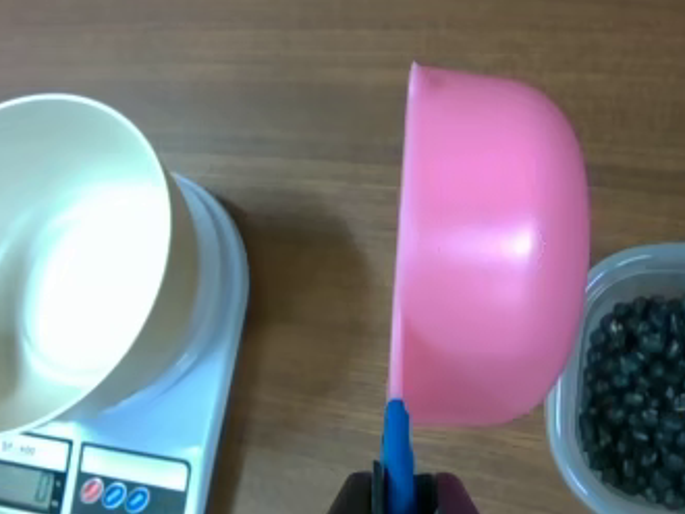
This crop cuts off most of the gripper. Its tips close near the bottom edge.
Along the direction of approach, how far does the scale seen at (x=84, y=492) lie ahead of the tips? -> Roughly 20.1 cm
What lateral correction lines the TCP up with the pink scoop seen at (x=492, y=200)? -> Right by 1.4 cm
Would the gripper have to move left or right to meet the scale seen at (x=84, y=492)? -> Left
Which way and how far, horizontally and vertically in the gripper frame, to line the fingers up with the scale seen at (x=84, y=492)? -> Left by 17.4 cm, down by 19.1 cm
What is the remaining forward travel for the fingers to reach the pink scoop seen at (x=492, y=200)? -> Roughly 2.9 cm
